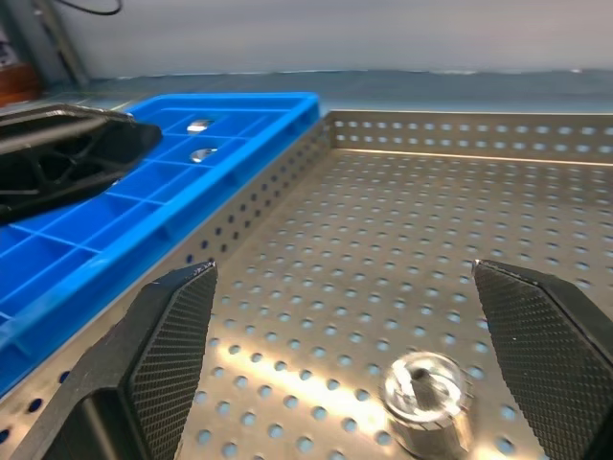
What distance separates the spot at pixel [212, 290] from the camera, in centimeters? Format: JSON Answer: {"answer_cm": 9.7}
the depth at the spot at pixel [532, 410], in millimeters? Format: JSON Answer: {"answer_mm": 77}
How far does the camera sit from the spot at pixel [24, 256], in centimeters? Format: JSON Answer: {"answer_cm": 27.1}
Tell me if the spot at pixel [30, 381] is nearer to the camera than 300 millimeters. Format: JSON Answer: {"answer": true}
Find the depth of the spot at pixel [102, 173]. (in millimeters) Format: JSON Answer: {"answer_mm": 148}
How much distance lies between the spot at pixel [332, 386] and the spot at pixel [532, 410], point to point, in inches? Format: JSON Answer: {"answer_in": 5.1}
